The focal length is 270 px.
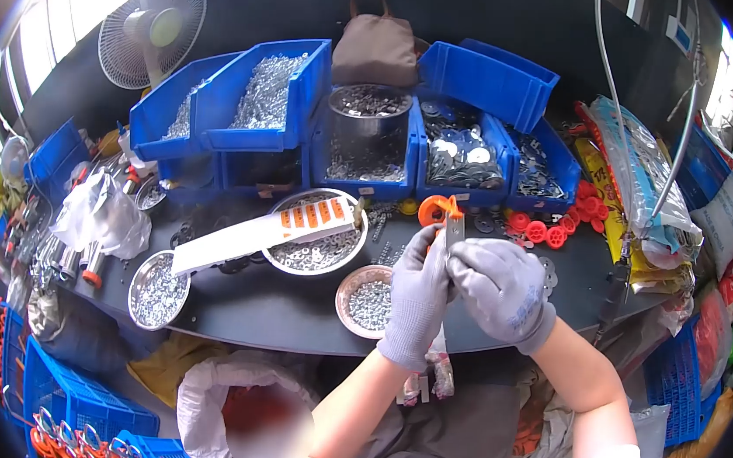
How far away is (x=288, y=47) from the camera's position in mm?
539

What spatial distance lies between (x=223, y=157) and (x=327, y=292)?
0.350 meters

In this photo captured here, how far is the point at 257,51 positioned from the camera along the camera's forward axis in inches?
20.01

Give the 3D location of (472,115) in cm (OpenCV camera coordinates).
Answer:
(29.4, -31.6, 65.3)

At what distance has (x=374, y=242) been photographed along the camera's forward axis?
1.699 ft

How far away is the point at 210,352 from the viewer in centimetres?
75.7

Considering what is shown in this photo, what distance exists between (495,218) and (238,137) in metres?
0.553

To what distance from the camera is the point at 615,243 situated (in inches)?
18.88

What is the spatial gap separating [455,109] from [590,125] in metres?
0.505

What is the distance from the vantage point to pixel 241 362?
19.59 inches

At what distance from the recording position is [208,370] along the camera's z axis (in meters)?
0.447

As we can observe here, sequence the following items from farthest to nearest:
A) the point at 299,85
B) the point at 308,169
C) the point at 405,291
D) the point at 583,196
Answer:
the point at 583,196, the point at 308,169, the point at 299,85, the point at 405,291

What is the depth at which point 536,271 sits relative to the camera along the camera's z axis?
20.6cm

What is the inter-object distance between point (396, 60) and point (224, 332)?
705mm

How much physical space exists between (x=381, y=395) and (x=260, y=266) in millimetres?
345

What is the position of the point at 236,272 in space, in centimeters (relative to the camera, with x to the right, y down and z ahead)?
(-25.8, 8.7, 48.5)

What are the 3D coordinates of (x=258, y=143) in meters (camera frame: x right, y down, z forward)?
(-0.183, -0.145, 0.414)

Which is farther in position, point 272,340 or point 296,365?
point 296,365

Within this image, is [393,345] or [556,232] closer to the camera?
[393,345]

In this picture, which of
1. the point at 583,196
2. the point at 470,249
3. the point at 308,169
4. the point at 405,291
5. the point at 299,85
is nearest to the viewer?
the point at 470,249

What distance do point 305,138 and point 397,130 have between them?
0.314m

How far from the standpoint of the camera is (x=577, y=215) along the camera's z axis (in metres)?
0.530

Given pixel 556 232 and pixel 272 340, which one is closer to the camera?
pixel 272 340
